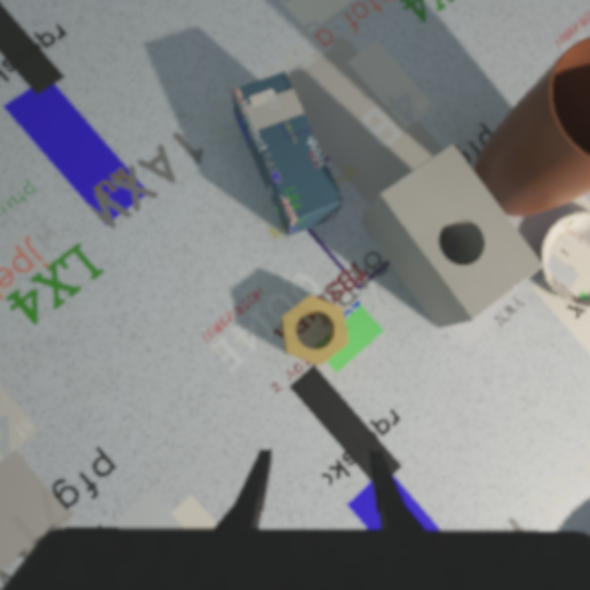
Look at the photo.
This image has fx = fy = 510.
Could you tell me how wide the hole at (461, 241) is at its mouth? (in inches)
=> 0.9 in
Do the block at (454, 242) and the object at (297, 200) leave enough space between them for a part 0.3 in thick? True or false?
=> true
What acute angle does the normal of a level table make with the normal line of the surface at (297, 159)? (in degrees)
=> 0°
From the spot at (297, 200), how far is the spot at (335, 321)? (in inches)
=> 2.5 in
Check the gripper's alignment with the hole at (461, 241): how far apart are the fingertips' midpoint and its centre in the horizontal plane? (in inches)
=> 4.6 in
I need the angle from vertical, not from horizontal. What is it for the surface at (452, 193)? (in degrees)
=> 90°
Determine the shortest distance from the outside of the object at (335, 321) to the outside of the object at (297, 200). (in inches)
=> 1.4 in
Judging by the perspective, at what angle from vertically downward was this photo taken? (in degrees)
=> 9°
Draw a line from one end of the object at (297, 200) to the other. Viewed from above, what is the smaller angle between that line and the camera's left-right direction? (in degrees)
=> 66°
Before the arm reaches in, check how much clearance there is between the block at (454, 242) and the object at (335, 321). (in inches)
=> 1.6 in
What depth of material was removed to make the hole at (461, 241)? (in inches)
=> 1.5 in
